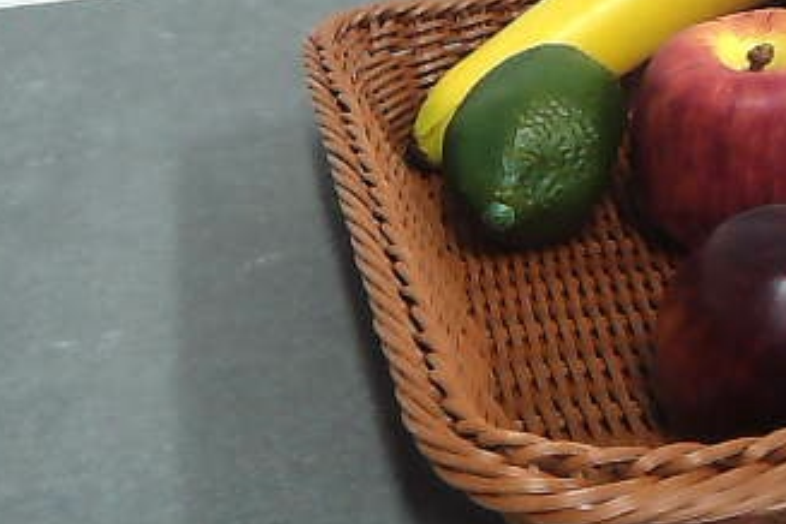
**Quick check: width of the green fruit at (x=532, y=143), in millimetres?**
65 mm.

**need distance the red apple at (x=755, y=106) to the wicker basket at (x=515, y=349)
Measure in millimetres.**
96 mm.

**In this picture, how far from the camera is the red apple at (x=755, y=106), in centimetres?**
31.0 cm.

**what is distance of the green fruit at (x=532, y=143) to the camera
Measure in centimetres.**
34.1 cm.

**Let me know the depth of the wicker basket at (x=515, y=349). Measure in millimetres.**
324 mm.

